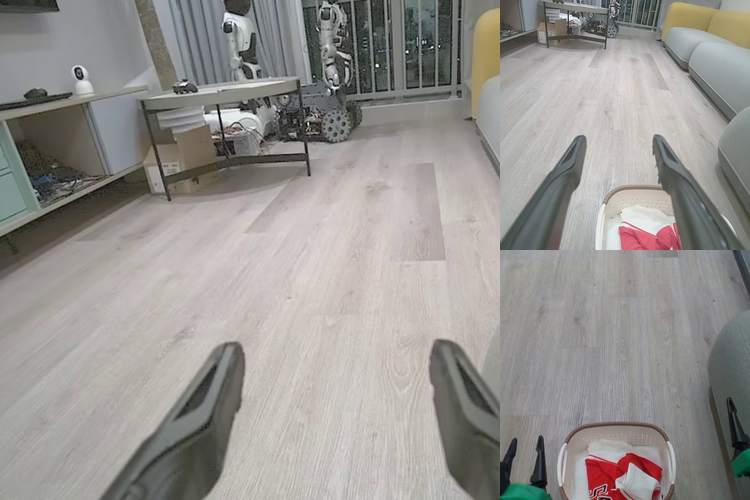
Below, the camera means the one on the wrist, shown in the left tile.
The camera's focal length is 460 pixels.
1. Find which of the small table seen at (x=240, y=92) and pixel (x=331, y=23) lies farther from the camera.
Pixel (x=331, y=23).
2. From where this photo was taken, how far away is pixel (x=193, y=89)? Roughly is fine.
2.6 metres.
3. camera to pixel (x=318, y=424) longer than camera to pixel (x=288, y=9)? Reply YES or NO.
NO.
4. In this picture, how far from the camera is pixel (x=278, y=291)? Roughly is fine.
1.3 metres.
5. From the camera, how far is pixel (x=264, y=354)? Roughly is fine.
1.1 metres.
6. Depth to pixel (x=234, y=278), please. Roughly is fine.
1.5 metres.
